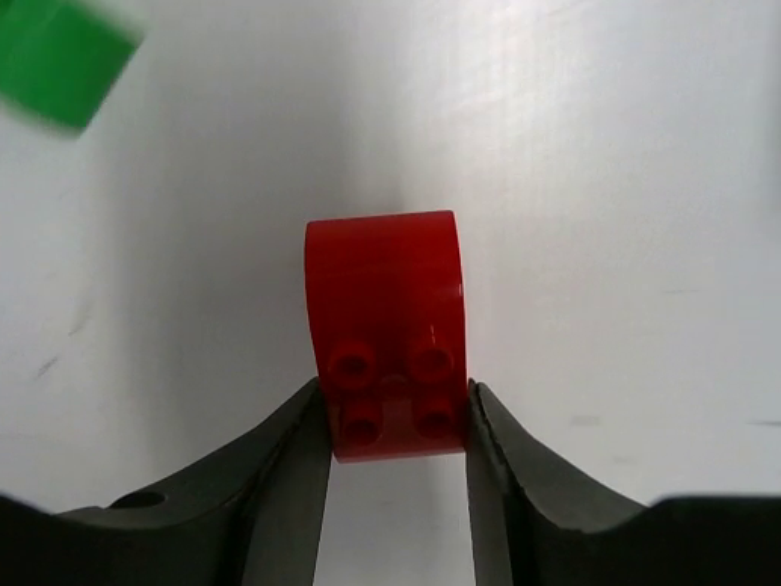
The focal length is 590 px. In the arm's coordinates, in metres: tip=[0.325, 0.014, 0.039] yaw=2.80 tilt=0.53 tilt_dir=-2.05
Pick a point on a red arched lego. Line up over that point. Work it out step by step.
Red arched lego: at (385, 301)
Going straight down, the gripper lands at: (399, 394)
Error right in the picture ≈ -0.004 m
Error up in the picture ≈ 0.032 m
Picture right, in the arm's axes = (cos(yaw), sin(yaw)) = (cos(2.80), sin(2.80)) = (-0.942, 0.335)
Picture up, in the arm's axes = (-sin(yaw), cos(yaw)) = (-0.335, -0.942)
Move = error right × picture right + error up × picture up = -0.004 × (-0.942, 0.335) + 0.032 × (-0.335, -0.942) = (-0.007, -0.031) m
New position = tip + move = (0.325, 0.014) + (-0.007, -0.031) = (0.318, -0.017) m
Distance to move = √((-0.007)² + (-0.031)²) = 0.032 m
Lined up already (within 0.02 m)? 0.032 ≥ 0.02, so no
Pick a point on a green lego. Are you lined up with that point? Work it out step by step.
Green lego: at (17, 32)
Going straight down, the gripper lands at: (399, 394)
Error right in the picture ≈ -0.083 m
Error up in the picture ≈ 0.083 m
Picture right, in the arm's axes = (cos(yaw), sin(yaw)) = (cos(2.80), sin(2.80)) = (-0.942, 0.335)
Picture up, in the arm's axes = (-sin(yaw), cos(yaw)) = (-0.335, -0.942)
Move = error right × picture right + error up × picture up = -0.083 × (-0.942, 0.335) + 0.083 × (-0.335, -0.942) = (0.050, -0.106) m
New position = tip + move = (0.325, 0.014) + (0.050, -0.106) = (0.375, -0.092) m
Distance to move = √(0.050² + (-0.106)²) = 0.117 m
Lined up (within 0.02 m)? 0.117 ≥ 0.02, so no
